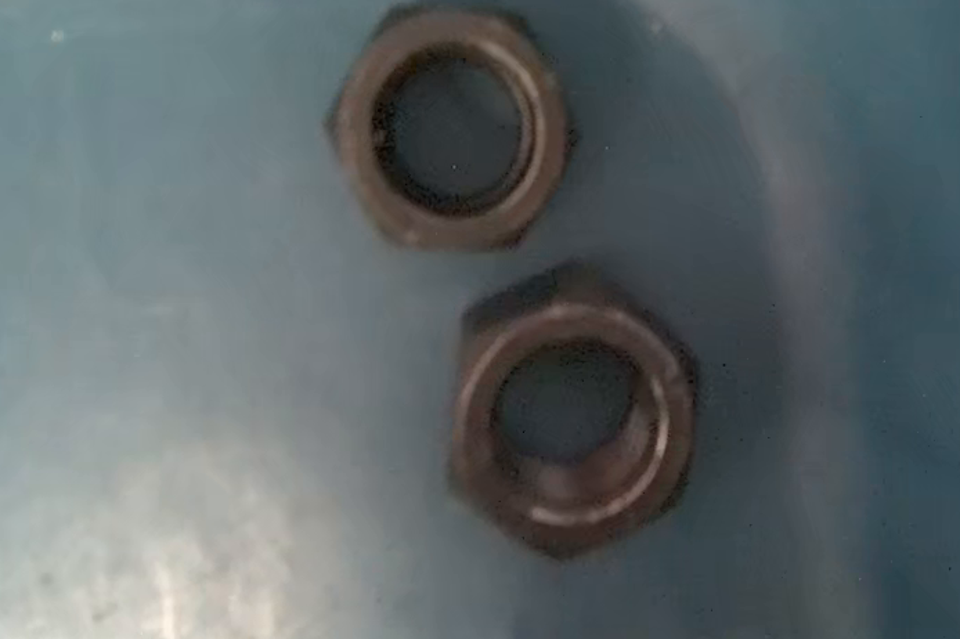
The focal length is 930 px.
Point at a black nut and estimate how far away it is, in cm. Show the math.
Location: (565, 509)
Edge pixels: (454, 402), (695, 421)
Size in the image = √((695 − 454)² + (421 − 402)²) = 242 px
Real size ≈ 2.5 cm
Depth = focal length × real size / size in the image = 930 × 2.5 / 242 = 9.6 cm
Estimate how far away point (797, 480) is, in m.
0.107
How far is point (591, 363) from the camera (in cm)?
9.9
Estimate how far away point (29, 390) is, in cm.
9.6
